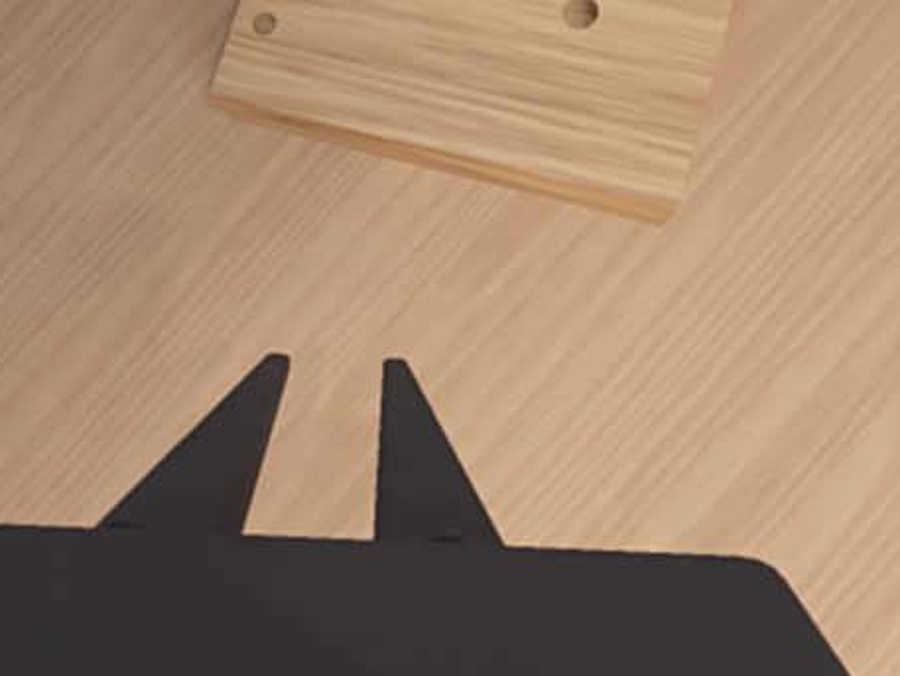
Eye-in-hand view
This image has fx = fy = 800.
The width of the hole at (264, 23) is 0.007 meters.
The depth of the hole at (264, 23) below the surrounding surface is 0.004 meters.
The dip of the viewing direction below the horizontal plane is 85°.
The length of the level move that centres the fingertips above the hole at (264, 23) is 0.101 meters.
